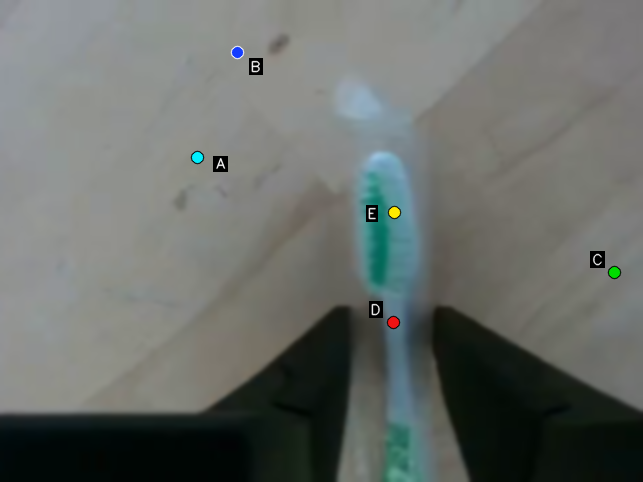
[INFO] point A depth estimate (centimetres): 11.4
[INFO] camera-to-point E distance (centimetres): 10.7
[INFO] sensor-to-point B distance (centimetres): 11.1
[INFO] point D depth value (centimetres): 10.9
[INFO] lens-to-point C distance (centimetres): 10.1
